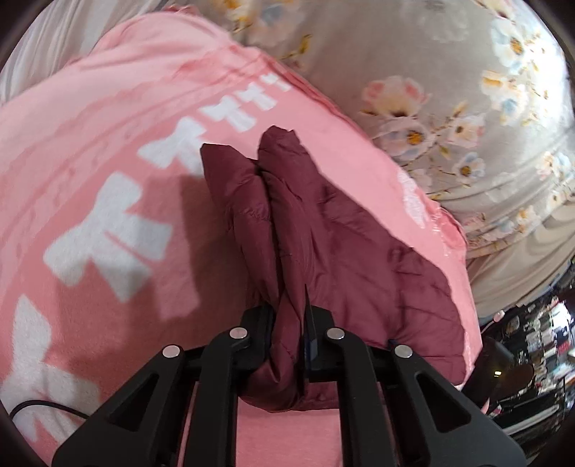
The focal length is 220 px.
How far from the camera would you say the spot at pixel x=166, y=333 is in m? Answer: 0.128
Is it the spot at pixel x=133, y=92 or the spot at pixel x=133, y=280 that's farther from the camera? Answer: spot at pixel x=133, y=92
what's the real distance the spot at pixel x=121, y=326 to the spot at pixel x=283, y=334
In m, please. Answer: 0.117
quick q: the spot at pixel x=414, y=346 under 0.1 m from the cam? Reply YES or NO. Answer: NO
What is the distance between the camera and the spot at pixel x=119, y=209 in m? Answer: 0.150
